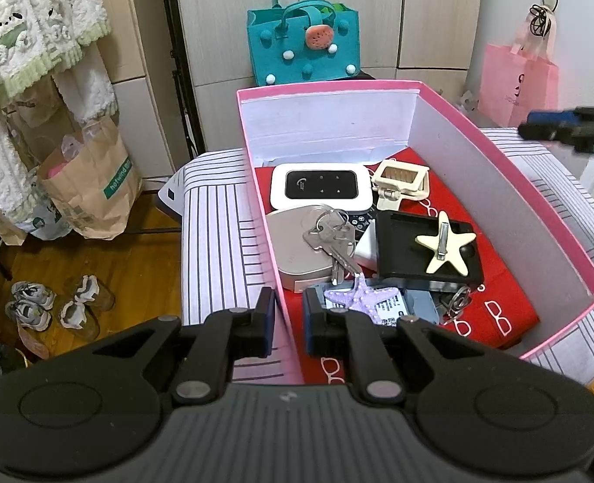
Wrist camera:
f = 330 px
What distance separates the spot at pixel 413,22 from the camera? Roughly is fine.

87 centimetres

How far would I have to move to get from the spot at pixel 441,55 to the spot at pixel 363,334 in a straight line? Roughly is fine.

127 centimetres

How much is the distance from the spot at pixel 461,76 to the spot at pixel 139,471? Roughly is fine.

142 centimetres

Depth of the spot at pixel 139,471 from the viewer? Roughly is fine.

4 centimetres

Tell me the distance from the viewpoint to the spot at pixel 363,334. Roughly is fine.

9 centimetres

